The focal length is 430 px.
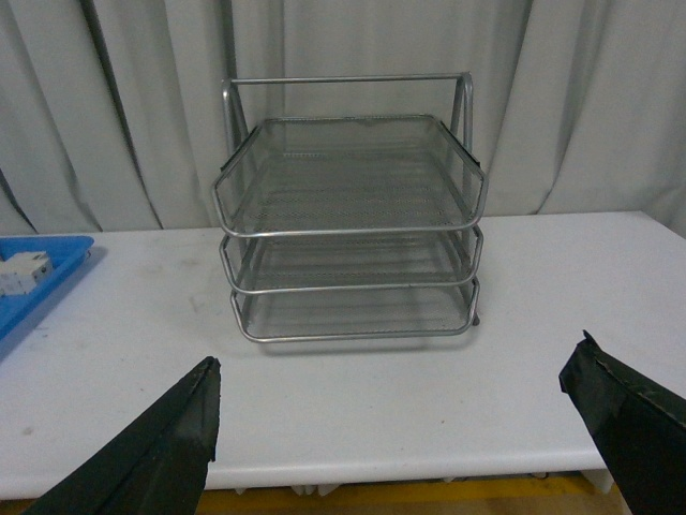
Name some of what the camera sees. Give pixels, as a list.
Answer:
- rack [352,225]

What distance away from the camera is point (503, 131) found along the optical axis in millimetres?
677

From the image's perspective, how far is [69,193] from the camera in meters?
0.704

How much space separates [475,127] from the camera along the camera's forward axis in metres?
0.675

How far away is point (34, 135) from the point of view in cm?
64.5

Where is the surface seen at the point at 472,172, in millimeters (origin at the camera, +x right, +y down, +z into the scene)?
(132, -93, 437)

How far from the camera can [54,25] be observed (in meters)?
0.559

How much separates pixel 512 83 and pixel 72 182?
72.2 cm

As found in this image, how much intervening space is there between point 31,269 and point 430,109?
2.020 ft

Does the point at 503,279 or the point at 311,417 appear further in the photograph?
the point at 503,279

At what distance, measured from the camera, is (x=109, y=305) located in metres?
0.574

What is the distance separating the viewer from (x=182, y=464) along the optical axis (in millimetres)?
80

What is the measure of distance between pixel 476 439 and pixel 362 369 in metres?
0.133

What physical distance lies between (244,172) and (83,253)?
0.309 m

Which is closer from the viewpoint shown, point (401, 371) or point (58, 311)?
point (401, 371)

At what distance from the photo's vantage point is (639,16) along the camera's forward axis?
55.7cm

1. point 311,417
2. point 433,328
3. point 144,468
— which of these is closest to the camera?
point 144,468

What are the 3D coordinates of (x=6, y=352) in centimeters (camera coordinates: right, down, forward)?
(-39.8, 10.6, 50.0)
